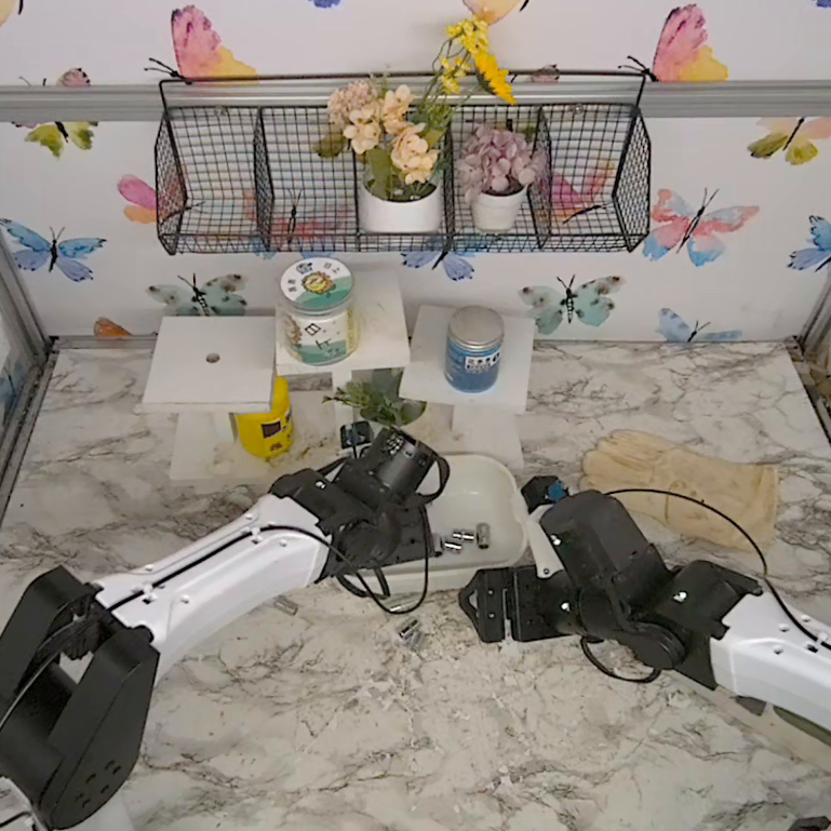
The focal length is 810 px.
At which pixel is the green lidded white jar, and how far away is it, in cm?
(317, 293), 84.1 cm
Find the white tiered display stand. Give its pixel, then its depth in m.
(201, 373), 0.992 m
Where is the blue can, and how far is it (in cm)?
(472, 340), 90.6 cm
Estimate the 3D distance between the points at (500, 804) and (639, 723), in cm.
17.7
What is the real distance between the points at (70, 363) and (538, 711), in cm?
82.2
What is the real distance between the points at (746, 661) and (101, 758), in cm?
41.6
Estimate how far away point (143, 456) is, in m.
1.104
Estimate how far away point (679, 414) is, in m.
1.155
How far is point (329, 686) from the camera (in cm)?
90.4
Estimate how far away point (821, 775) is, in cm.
84.2
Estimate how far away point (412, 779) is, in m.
0.842
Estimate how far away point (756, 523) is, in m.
1.036
